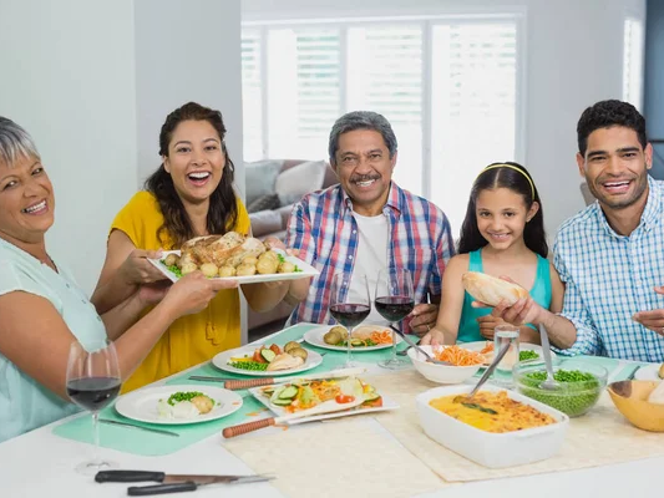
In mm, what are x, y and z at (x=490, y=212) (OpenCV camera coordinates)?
(478, -111, 2582)

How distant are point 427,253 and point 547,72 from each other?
6.28 meters

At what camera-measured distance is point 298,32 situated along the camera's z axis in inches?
376

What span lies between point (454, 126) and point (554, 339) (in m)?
7.02

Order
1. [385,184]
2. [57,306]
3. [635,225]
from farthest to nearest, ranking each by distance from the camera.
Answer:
1. [385,184]
2. [635,225]
3. [57,306]

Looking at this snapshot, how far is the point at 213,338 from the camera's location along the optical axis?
2552 mm

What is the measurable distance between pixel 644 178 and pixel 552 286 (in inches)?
16.6

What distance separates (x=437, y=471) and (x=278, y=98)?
859cm

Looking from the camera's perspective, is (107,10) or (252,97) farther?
(252,97)

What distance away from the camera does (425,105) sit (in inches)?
360

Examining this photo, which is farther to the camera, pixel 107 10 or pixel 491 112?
pixel 491 112

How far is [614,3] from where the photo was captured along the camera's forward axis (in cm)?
868

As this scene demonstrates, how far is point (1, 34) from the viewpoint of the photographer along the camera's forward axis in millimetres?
3271

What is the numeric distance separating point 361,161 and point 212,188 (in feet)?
2.07

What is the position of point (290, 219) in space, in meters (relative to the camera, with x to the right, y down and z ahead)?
(-0.15, -0.11, 3.09)

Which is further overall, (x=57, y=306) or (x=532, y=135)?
(x=532, y=135)

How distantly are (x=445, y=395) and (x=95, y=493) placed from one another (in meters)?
0.69

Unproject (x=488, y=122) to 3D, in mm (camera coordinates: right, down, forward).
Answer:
(1668, -1344, 9076)

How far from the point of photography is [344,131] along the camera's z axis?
118 inches

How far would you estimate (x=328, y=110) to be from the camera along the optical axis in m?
9.58

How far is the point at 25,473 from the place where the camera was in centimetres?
149

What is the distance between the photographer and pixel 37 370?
1745 mm

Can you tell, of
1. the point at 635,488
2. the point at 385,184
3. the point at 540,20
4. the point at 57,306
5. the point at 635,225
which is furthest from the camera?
the point at 540,20
